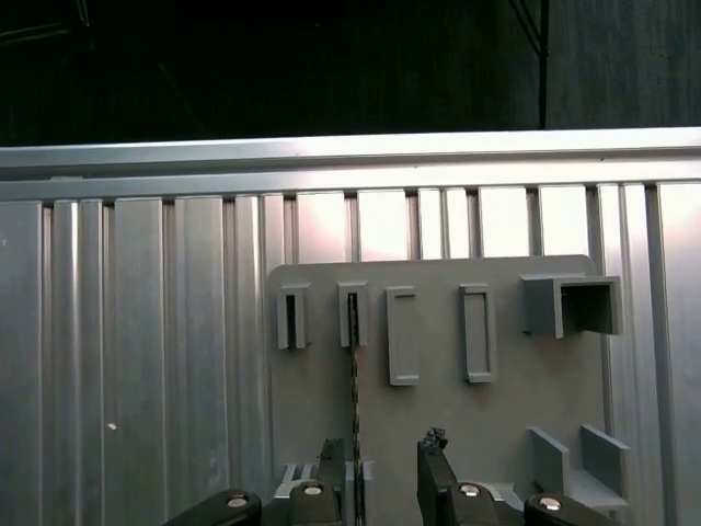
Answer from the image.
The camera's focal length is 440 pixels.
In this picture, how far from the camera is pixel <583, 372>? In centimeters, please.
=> 27.4
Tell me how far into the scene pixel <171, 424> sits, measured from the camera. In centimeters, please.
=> 27.4
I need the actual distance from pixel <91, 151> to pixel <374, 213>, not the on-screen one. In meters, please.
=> 0.188
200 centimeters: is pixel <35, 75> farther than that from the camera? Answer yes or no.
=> no
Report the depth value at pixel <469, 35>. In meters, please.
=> 1.127
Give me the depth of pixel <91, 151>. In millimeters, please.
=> 279
